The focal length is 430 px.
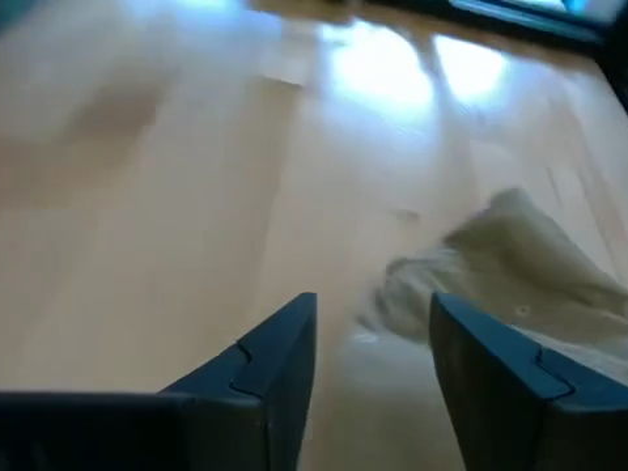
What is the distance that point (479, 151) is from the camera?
339mm

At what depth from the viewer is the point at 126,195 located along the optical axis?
24.9 centimetres

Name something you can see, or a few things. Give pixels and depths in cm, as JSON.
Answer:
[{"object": "hat", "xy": [533, 283], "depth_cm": 23.6}]

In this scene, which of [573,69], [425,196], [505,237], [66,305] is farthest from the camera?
[573,69]

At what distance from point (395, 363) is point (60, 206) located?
0.20 metres

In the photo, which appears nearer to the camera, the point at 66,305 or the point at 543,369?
the point at 543,369

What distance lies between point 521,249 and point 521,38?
34.9cm

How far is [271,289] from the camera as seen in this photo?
0.23 meters

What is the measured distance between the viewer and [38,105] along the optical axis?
0.922 feet

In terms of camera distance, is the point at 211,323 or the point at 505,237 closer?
the point at 211,323

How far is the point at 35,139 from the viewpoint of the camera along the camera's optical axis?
263 mm

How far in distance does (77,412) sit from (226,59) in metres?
0.36

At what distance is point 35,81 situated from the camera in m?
0.29

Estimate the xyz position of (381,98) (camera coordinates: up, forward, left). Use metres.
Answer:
(0.115, 0.358, -0.057)

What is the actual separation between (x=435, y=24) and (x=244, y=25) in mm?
214

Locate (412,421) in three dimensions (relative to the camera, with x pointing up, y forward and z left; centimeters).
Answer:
(-8.4, 18.7, -4.4)

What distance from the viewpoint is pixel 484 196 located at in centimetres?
30.6

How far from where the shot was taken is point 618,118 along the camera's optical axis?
16.28 inches
